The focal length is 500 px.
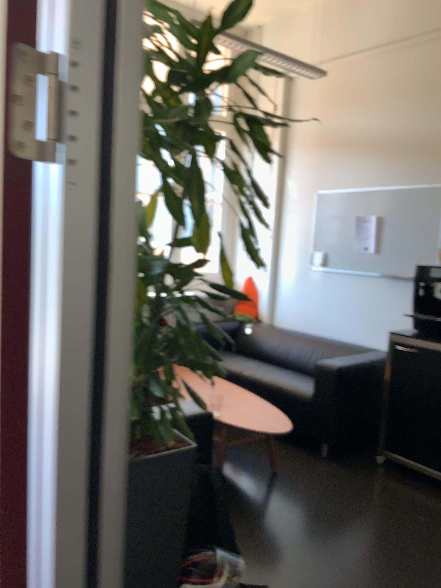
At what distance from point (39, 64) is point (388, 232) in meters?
3.68

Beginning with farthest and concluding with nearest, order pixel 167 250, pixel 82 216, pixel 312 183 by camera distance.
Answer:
pixel 312 183 > pixel 167 250 > pixel 82 216

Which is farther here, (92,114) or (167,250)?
(167,250)

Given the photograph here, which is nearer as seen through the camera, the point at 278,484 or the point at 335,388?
the point at 278,484

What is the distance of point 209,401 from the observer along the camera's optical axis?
290cm

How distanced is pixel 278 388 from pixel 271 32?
10.9ft

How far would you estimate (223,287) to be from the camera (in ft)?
5.17

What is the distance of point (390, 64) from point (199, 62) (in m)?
2.93

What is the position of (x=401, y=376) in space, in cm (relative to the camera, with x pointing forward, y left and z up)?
(319, -116, -54)

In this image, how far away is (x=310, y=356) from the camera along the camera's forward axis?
374cm

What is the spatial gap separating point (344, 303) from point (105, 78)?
3853 mm

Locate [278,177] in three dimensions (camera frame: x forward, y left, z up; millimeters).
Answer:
(4727, -537, 1097)

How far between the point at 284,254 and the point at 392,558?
298cm

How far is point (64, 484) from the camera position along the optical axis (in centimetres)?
62

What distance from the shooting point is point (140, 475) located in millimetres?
1539

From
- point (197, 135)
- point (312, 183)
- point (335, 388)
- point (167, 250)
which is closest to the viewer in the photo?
point (197, 135)

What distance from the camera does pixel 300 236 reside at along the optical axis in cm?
462

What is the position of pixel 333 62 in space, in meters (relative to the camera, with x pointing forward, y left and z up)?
(4.25, -0.95, 1.97)

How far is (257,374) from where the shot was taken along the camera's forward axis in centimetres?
373

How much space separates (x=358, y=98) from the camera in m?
4.08

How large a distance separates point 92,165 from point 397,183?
11.9 feet

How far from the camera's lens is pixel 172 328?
145cm

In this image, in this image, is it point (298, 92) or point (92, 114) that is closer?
point (92, 114)
